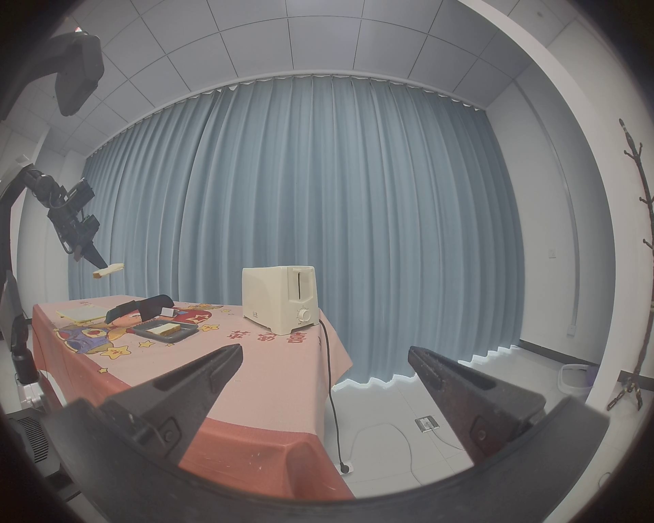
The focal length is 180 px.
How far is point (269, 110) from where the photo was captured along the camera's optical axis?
50.07 inches

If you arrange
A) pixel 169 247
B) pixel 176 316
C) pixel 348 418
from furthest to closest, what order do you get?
1. pixel 169 247
2. pixel 348 418
3. pixel 176 316

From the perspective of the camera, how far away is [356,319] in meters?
1.214

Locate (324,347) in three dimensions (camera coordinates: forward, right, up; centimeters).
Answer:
(38.5, -0.4, -19.8)

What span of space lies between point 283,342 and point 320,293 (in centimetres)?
86.2

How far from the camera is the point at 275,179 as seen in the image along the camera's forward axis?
4.037ft

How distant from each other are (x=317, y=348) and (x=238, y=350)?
10.28 inches

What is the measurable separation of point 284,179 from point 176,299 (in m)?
1.286

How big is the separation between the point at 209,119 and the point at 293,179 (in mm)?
1165

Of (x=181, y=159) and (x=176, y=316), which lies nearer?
(x=176, y=316)

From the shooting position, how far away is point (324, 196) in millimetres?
1238

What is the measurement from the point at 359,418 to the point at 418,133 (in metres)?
2.260

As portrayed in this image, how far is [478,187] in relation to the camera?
4.112 feet

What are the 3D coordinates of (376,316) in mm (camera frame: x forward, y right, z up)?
(1215, 360, -392)

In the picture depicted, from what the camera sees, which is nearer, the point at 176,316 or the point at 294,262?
the point at 176,316

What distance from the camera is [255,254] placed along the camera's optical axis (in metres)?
1.198

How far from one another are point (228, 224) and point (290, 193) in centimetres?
51.2

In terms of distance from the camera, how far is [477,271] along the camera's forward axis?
1218mm

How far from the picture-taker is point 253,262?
3.895 feet

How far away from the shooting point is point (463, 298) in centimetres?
120.6

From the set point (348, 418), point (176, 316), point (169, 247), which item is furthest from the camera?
point (169, 247)

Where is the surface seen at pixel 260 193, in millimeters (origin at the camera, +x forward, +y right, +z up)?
(1223, -491, 512)
